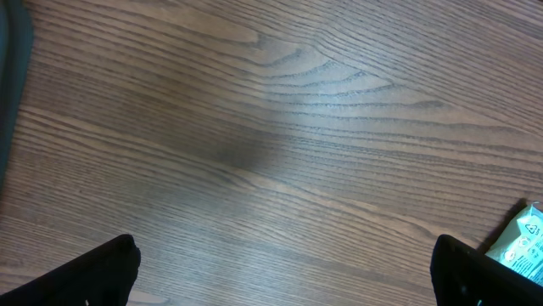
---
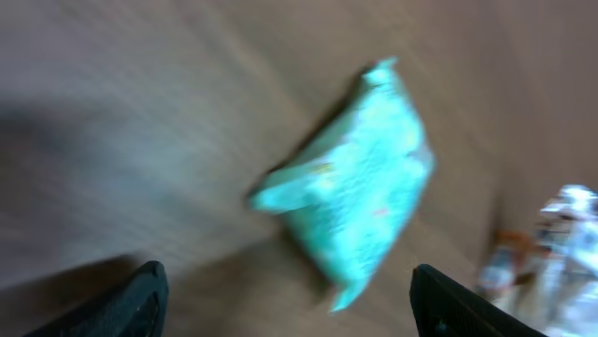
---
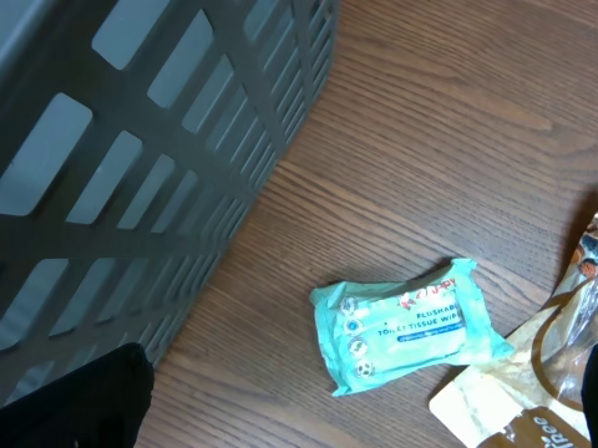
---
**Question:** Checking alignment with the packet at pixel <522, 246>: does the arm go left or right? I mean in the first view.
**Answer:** right

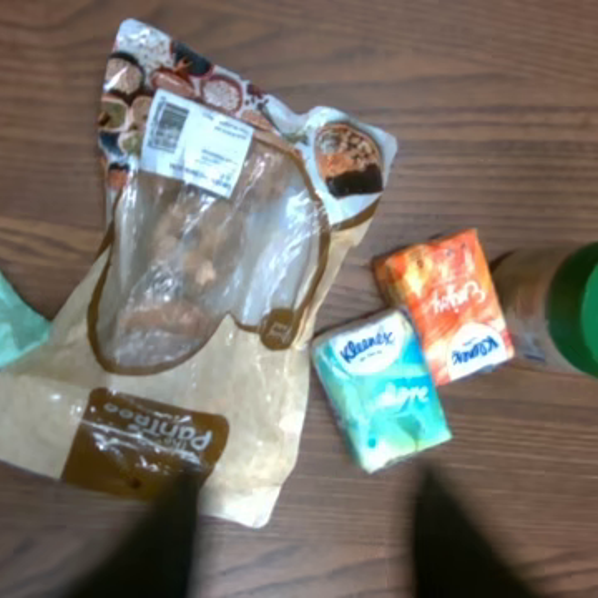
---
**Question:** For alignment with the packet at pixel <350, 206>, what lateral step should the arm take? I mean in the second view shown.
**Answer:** right: 0.028 meters

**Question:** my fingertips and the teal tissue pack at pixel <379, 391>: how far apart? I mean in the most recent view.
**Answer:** approximately 0.191 meters

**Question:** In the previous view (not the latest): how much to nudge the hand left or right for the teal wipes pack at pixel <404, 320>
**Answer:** right: 0.038 meters

